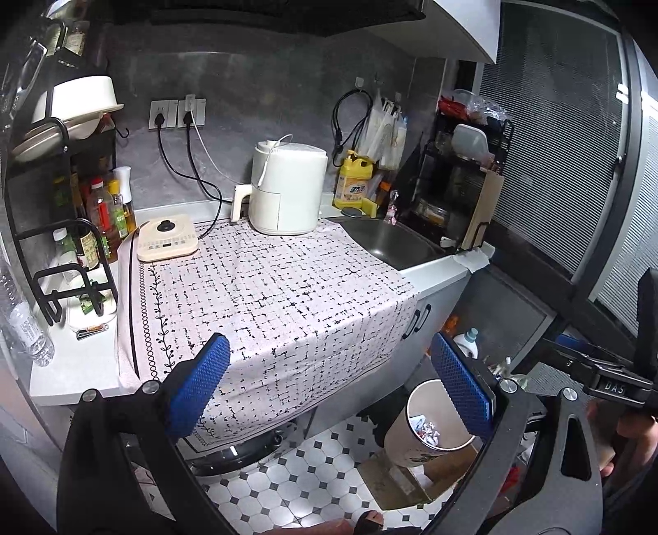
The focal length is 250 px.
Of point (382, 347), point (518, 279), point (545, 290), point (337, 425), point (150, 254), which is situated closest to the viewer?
point (150, 254)

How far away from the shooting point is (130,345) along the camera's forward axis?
316 mm

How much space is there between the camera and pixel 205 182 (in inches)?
25.93

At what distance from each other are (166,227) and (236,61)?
1.773 feet

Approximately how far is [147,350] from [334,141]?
903 mm

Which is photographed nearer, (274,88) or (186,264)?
(186,264)

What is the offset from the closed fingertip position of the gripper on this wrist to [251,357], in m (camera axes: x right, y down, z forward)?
(-0.124, 0.117, 0.245)

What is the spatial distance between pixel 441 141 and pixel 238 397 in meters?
1.05

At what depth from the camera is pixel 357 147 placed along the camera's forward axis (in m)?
0.92

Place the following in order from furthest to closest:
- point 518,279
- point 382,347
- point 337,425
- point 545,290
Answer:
point 337,425 > point 518,279 > point 545,290 > point 382,347

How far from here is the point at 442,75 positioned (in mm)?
770

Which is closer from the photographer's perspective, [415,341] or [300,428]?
[300,428]

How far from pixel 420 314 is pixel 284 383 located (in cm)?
47.6

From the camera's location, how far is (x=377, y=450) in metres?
0.99

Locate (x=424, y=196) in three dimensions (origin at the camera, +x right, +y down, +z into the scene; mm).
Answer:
(394, -273, 968)

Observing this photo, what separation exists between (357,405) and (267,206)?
90.7 centimetres

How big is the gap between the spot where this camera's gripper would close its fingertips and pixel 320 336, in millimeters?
336

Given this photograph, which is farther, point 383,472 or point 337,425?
point 337,425

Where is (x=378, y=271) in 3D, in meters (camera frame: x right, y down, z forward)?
(0.132, 0.021, 0.653)

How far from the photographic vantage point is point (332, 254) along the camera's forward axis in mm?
697

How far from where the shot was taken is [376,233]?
1017 millimetres

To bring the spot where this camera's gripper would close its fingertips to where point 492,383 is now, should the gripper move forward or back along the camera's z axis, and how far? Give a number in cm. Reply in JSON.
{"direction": "back", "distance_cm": 6.0}

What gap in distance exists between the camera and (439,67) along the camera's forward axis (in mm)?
768

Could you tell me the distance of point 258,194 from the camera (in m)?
0.67

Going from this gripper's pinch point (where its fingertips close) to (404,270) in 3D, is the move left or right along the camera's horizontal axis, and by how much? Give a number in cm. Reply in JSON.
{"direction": "right", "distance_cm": 21.2}

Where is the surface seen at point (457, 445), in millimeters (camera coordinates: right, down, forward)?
(370, 523, 516)

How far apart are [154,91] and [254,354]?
0.73 m
